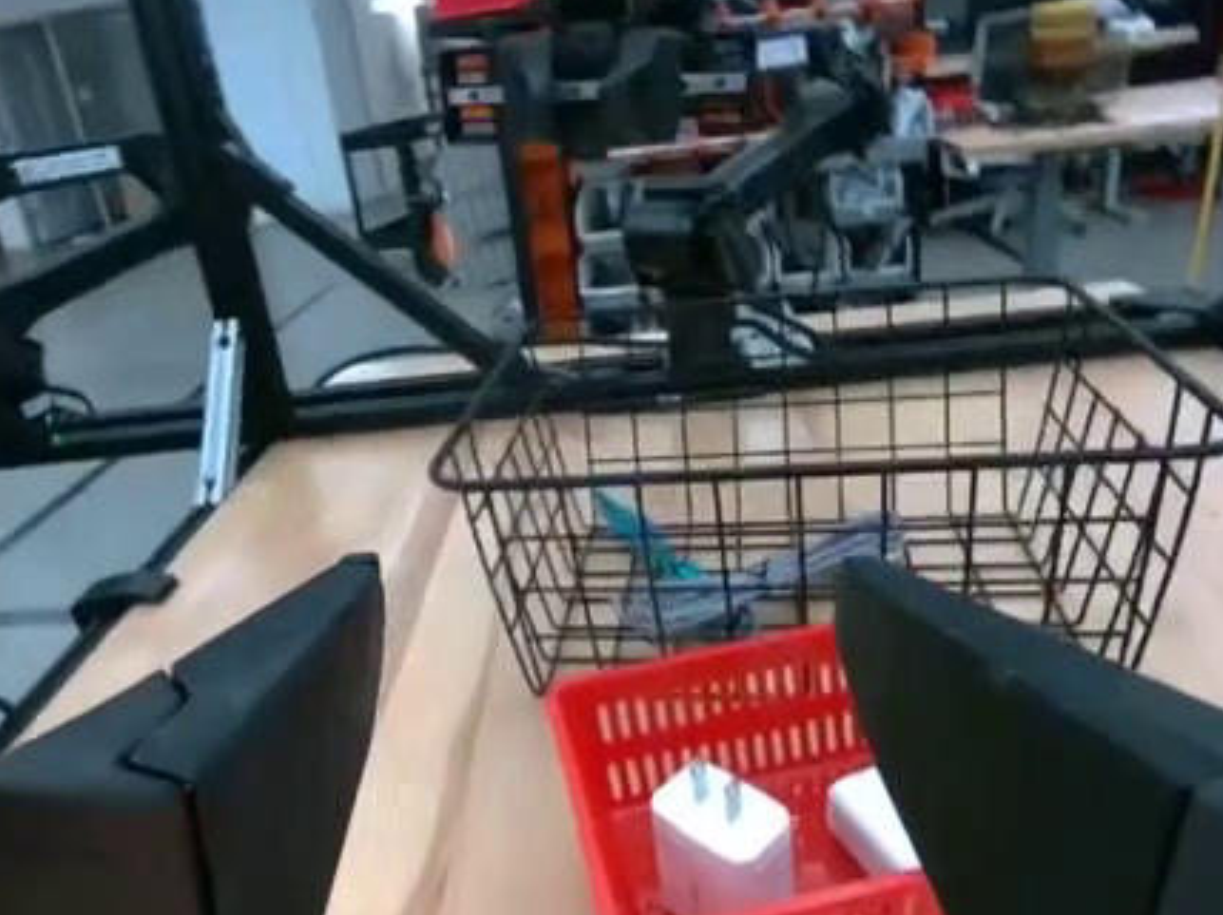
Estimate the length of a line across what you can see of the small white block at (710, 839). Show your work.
Actual span ≈ 4.0 cm
Edges: (657, 846), (791, 831)
Span in the image = √((791 - 657)² + (846 - 831)²) = 135 px
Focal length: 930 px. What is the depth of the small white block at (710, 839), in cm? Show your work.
Distance = focal length · actual span / span in the image = 930 · 4.0 / 135 = 27.6 cm
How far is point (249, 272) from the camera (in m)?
0.714
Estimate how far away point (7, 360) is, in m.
0.773
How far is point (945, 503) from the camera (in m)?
0.513
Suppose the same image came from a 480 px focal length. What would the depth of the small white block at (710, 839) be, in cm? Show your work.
Distance = focal length · actual span / span in the image = 480 · 4.0 / 135 = 14.2 cm
